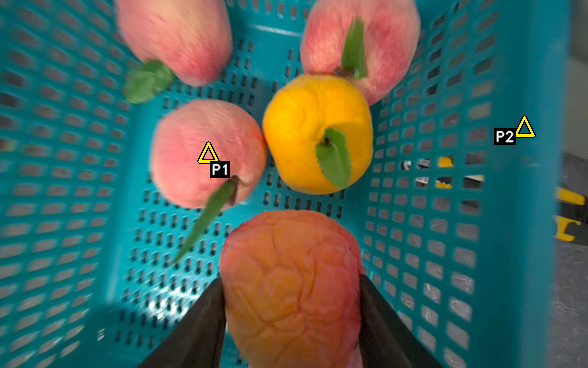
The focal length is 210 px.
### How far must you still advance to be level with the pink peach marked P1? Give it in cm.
4.2 centimeters.

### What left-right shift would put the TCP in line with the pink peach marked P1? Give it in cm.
Left by 4.5 centimeters.

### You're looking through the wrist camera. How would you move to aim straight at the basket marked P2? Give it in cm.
Right by 9.4 centimeters, then up by 6.8 centimeters.

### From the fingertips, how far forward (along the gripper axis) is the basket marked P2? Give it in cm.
2.1 centimeters.

